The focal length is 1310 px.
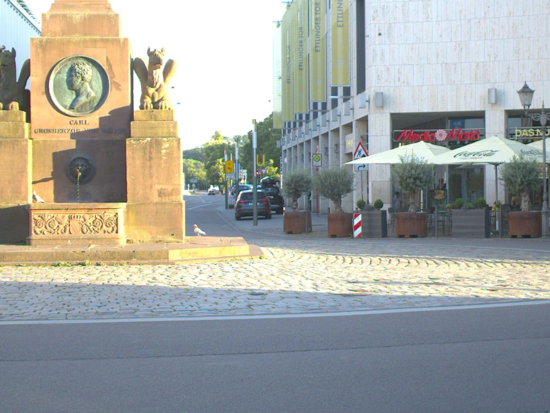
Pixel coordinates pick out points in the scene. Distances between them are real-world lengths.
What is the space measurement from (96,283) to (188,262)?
126 inches

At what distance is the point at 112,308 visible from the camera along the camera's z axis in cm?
1477

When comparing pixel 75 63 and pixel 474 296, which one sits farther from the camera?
pixel 75 63

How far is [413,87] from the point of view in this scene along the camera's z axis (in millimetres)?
49566

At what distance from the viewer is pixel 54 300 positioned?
15.6 metres

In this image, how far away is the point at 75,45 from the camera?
23.1 meters

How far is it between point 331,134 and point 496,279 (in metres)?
50.4

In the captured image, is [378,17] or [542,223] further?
[378,17]

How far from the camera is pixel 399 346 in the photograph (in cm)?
1185

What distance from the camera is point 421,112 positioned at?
164 ft

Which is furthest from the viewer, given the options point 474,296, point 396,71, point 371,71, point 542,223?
point 371,71

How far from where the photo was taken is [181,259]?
69.3ft

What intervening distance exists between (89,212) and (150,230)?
1.13 m

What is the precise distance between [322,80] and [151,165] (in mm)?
43098

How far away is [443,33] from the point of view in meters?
49.1

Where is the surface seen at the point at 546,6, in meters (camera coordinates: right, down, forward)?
(9.86, -7.21, 47.35)

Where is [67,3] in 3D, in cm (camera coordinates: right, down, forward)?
(-373, -362, 2350)

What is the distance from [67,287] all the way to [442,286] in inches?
200

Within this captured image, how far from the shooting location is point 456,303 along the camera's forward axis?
51.6 ft

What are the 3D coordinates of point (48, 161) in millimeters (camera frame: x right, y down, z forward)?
(-3988, -792, 23052)

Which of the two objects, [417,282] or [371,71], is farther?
[371,71]

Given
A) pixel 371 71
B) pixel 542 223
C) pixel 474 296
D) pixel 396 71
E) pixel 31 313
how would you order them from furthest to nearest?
pixel 371 71 → pixel 396 71 → pixel 542 223 → pixel 474 296 → pixel 31 313

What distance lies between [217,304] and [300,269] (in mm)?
5541
